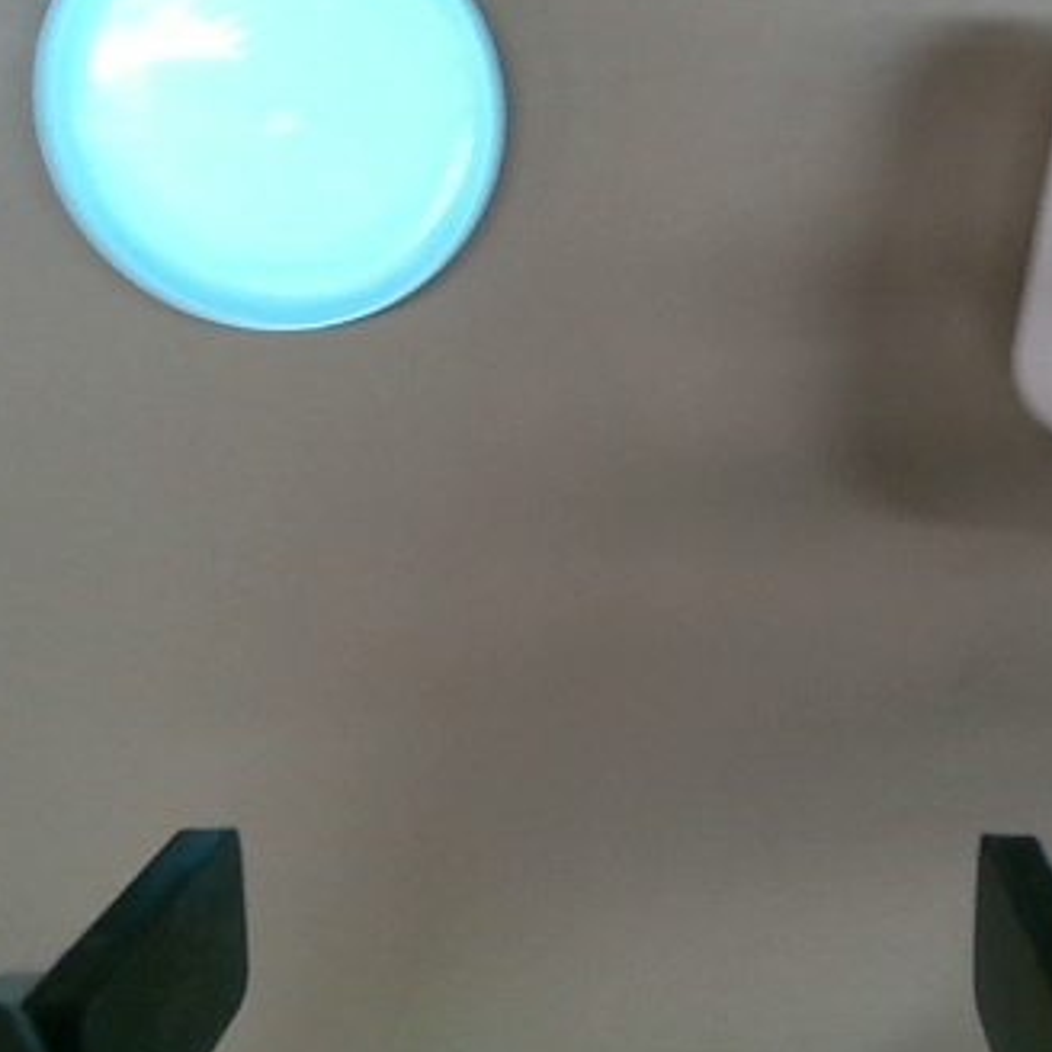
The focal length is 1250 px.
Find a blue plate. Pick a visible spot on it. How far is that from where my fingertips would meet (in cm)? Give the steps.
Where the fingertips would meet: at (608, 904), depth ≈ 16.4 cm
Blue plate: at (267, 68), depth ≈ 52.7 cm
Ahead = object depth - fingertip depth = 52.7 - 16.4 = 36.3 cm
Right of the fingertips ≈ -16.8 cm
Down from the fingertips ≈ -21.8 cm
Straight-line distance = √(ahead² + right² + down²) = √(36.3² + (-16.8)² + (-21.8)²) = 45.6 cm
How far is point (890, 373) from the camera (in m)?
0.624
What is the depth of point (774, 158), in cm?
58.7
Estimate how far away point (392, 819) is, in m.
0.623
